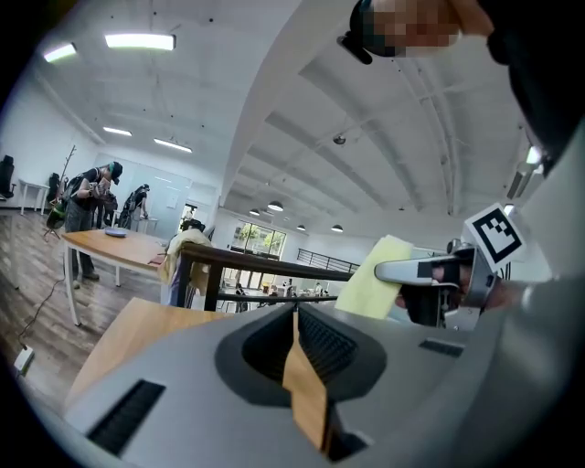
The spot at pixel (203, 122) appears at a camera distance of 2.56 metres.
Straight-line distance, the spot at pixel (249, 108) to the cloth at (366, 295): 1.46 metres.
From the viewpoint of this photo, the cloth at (366, 295) is 0.16 metres away.
From the viewpoint of this photo, the spot at pixel (249, 108) is 0.91 metres away.
The spot at pixel (288, 208) sits 6.68 metres from the camera.
The distance between the lens and the spot at pixel (292, 250) is 6.66 metres.
Comparing the spot at pixel (302, 162) with the spot at pixel (243, 198), the object at greater depth is the spot at pixel (243, 198).
The real-world distance between the spot at pixel (203, 122) and the spot at pixel (243, 198) is approximately 3.84 metres.
